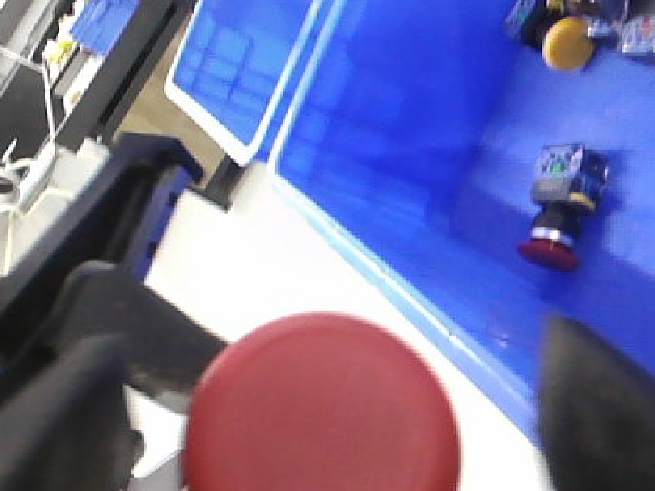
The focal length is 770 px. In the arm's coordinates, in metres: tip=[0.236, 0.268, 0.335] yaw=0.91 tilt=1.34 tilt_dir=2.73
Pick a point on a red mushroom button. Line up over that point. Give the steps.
Red mushroom button: pixel (322, 440)
Where the gripper would land: (336, 384)
Offset right in the picture ≈ 0.005 m
Offset up in the picture ≈ -0.014 m
Picture right, in the arm's axes = (cos(yaw), sin(yaw)) = (cos(0.91), sin(0.91)) = (0.614, 0.790)
Picture up, in the arm's axes = (-sin(yaw), cos(yaw)) = (-0.790, 0.614)
Move = offset right · picture right + offset up · picture up = 0.005 · (0.614, 0.790) + (-0.014) · (-0.790, 0.614) = (0.014, -0.005) m
New position = tip + move = (0.236, 0.268) + (0.014, -0.005) = (0.250, 0.263) m
Length of the move = √(0.014² + (-0.005)²) = 0.015 m
Lined up already (within 0.02 m)? 0.015 < 0.02, so yes
